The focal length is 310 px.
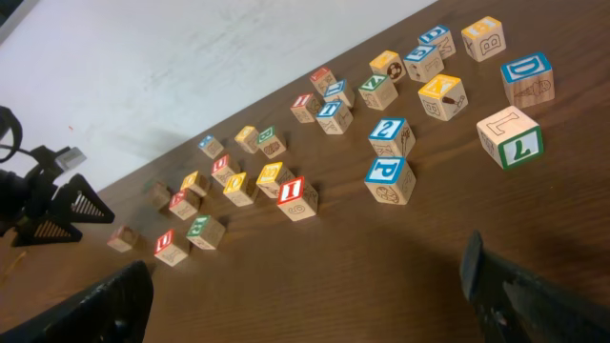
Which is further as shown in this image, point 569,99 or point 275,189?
point 275,189

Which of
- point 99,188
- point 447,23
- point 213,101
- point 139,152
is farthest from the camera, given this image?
point 99,188

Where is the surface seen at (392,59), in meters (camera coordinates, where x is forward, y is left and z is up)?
(0.390, -0.114, 0.140)

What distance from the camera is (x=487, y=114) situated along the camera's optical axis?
0.938ft

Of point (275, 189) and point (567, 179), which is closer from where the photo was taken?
point (567, 179)

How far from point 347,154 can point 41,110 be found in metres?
0.726

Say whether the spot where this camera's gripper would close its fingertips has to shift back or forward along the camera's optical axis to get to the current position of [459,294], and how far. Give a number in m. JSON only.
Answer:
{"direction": "forward", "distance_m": 0.105}

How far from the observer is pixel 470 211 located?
233 mm

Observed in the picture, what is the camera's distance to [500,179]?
236 millimetres

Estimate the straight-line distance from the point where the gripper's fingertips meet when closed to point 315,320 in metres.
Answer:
0.171

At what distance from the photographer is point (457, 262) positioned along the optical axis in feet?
0.703

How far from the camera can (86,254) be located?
59.3 centimetres

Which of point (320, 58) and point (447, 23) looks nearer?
point (447, 23)

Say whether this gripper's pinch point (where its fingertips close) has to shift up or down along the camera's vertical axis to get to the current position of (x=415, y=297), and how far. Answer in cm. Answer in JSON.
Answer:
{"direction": "down", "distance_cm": 5.4}

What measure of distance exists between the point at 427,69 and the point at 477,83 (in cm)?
5.9

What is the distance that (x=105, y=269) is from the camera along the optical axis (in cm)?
50.4

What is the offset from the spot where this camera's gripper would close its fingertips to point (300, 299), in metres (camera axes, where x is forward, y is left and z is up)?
(0.169, 0.001, -0.076)

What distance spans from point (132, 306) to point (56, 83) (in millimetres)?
763

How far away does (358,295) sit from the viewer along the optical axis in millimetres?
237

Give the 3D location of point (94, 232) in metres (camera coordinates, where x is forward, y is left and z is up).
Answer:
(0.648, 0.438, -0.133)

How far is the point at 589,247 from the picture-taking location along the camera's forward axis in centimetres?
17.9

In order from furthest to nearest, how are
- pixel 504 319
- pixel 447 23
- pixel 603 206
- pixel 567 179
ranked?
pixel 447 23 > pixel 567 179 > pixel 603 206 > pixel 504 319

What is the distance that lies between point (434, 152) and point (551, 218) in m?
0.109

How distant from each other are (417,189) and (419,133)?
2.87 inches

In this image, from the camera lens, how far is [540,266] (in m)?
0.186

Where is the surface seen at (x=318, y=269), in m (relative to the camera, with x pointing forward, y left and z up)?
(0.274, -0.015, -0.088)

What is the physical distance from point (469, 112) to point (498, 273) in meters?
0.263
